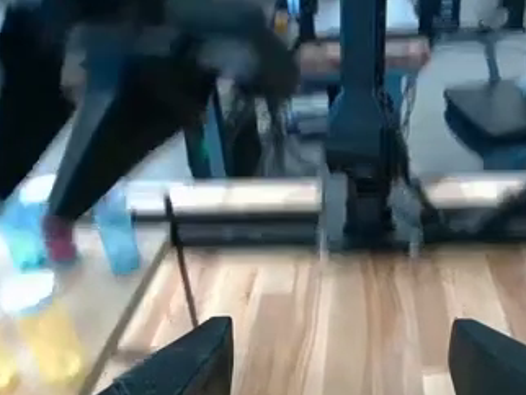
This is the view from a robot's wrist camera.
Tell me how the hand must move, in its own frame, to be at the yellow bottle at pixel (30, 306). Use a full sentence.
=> The TCP reaches the yellow bottle at pixel (30, 306) after a tool-frame translation of 153 mm left, 64 mm down and 151 mm forward.
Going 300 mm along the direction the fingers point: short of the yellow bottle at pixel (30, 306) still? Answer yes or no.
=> No.
